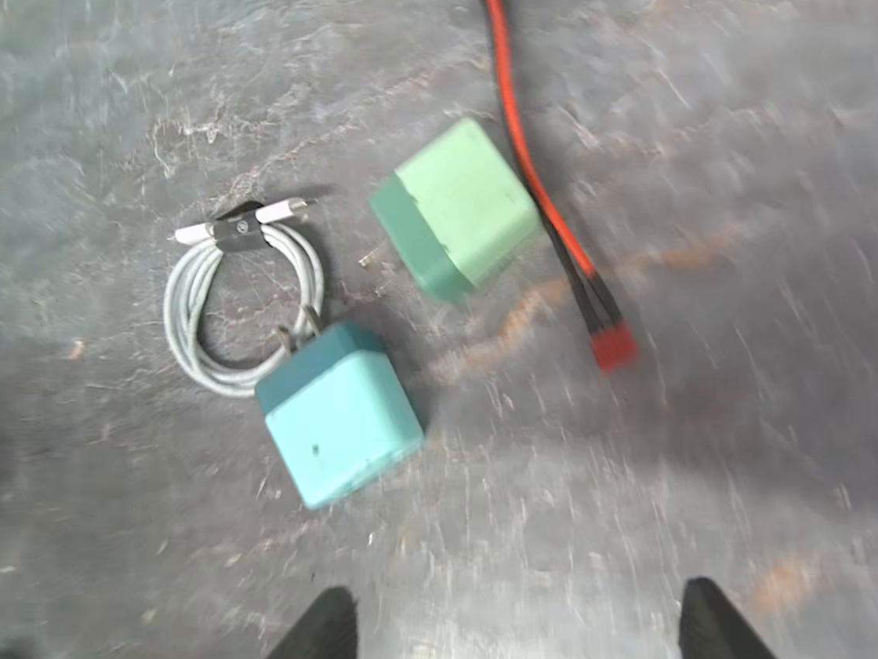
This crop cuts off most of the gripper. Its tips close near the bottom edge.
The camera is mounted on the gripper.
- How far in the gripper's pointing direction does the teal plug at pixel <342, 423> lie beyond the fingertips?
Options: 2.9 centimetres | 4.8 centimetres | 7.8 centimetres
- 7.8 centimetres
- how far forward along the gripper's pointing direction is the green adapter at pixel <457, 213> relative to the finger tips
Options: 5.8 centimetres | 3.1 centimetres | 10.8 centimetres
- 10.8 centimetres
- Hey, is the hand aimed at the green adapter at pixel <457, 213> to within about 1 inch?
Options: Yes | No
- No
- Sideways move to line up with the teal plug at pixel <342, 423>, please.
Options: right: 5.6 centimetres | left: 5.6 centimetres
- left: 5.6 centimetres
